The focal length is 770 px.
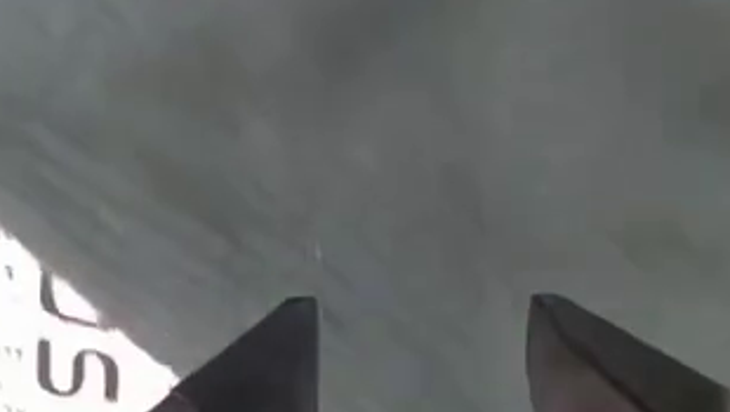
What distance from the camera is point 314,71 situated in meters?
0.20

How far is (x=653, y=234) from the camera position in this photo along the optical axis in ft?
0.70

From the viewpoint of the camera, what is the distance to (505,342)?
0.22 meters

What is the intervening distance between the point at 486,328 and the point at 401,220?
4.0cm

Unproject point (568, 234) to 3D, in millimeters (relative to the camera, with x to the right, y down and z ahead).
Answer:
(57, 8, 215)

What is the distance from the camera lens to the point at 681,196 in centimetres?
21.1

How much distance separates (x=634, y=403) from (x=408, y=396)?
0.14 metres

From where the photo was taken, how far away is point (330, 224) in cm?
20.9

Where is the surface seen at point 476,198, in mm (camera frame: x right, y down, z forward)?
(31, -2, 214)

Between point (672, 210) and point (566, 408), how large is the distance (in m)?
0.13

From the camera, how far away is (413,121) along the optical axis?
209mm

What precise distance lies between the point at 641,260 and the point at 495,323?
0.04 m

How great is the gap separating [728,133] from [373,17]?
0.10 metres

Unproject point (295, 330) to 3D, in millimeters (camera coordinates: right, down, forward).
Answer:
(-8, 14, 89)

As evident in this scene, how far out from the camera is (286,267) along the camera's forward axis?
0.678 feet

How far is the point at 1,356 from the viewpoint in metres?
0.27

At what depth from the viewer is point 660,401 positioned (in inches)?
2.93
